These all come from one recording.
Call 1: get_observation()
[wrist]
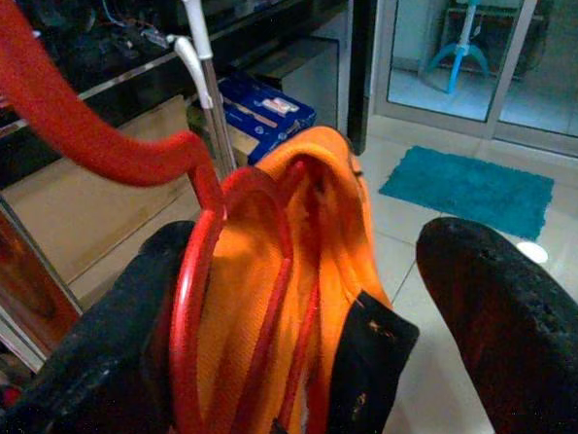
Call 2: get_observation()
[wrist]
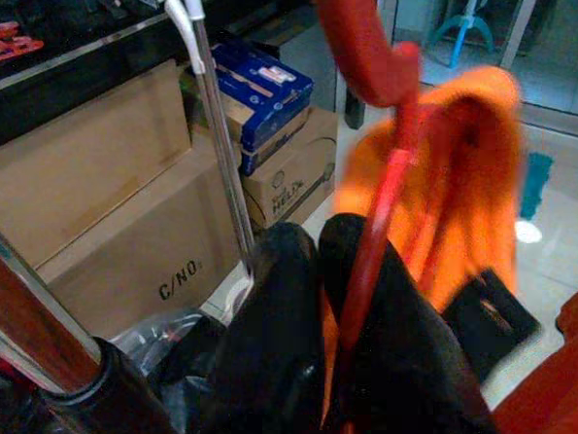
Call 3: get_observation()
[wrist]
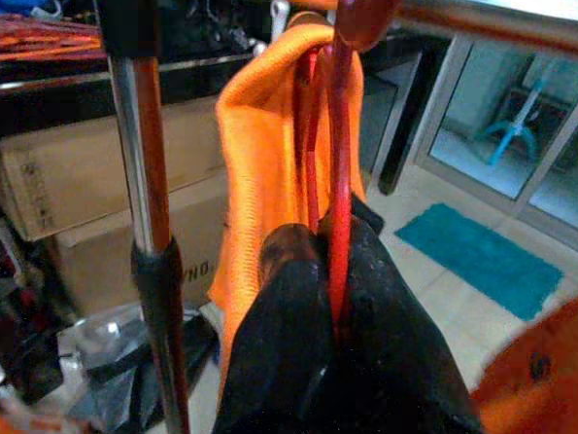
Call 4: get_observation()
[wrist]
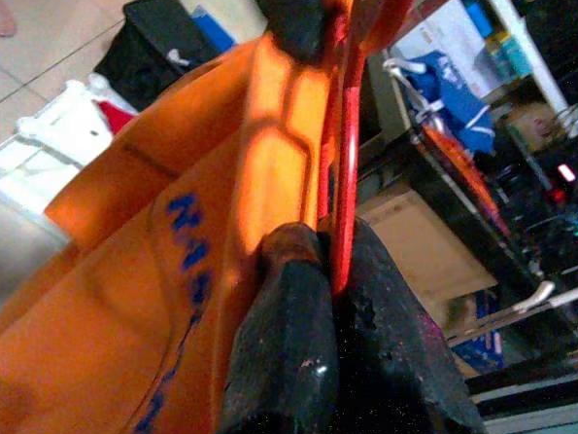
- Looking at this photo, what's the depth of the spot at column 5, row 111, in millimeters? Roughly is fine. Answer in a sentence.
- Seen from the camera, the spot at column 5, row 111 lies at a depth of 932 mm.
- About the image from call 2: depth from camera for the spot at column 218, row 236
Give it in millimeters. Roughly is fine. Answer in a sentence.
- The photo places the spot at column 218, row 236 at a depth of 931 mm.
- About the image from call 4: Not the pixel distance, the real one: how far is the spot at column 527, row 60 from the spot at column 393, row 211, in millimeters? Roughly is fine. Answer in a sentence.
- The straight-line distance between the spot at column 527, row 60 and the spot at column 393, row 211 is 641 mm.
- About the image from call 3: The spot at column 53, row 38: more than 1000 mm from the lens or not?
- no
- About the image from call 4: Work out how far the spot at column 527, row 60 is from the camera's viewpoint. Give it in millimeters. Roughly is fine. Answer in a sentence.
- The distance between the camera and the spot at column 527, row 60 comes out to 1125 mm.
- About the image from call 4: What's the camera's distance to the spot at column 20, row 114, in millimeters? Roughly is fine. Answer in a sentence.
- From the lens, the spot at column 20, row 114 is about 952 mm away.
